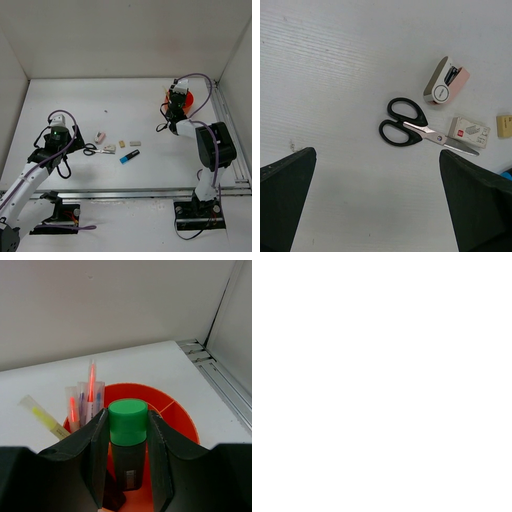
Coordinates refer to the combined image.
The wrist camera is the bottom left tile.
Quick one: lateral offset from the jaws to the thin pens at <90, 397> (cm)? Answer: Left: 4.1 centimetres.
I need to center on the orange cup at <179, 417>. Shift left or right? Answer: Right.
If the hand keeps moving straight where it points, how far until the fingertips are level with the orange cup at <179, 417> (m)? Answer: 0.052 metres.
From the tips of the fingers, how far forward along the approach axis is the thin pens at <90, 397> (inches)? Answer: 2.1 inches.
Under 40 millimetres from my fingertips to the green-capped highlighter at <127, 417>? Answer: Yes.
